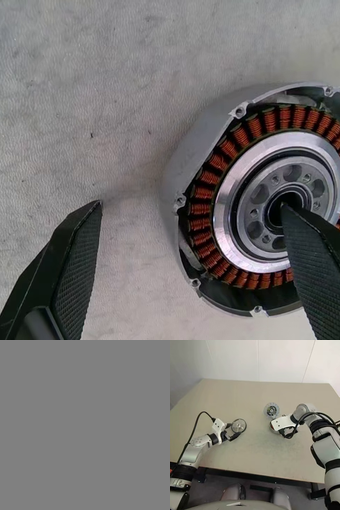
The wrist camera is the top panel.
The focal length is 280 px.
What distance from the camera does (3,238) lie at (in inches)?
3.96

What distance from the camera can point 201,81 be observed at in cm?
11.4

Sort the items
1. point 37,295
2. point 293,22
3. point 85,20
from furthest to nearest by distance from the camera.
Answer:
point 293,22 > point 85,20 > point 37,295

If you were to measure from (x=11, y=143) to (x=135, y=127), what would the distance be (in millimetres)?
44

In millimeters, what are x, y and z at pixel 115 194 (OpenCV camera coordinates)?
(-22, 10, 112)

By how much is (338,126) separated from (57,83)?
0.340ft

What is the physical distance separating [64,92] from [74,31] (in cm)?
2.1

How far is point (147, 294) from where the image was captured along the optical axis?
13.1 centimetres

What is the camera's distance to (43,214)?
0.340 ft

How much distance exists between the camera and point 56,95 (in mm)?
95

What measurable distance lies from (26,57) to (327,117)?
108 millimetres

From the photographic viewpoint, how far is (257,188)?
10.3 cm

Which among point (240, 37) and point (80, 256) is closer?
point (80, 256)

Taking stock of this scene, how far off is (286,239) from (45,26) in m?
0.108

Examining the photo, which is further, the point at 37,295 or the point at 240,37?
the point at 240,37

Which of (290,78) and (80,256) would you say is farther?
(290,78)

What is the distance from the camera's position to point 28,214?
0.101 metres

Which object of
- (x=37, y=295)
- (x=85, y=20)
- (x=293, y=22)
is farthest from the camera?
(x=293, y=22)

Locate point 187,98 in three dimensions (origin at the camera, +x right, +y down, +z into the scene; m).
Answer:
(0.007, -0.029, 0.113)

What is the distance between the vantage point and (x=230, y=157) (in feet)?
0.324

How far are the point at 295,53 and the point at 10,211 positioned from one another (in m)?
0.137

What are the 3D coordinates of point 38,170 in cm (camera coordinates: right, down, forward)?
(-4.8, 0.0, 9.9)

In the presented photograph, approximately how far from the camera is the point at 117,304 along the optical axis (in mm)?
127
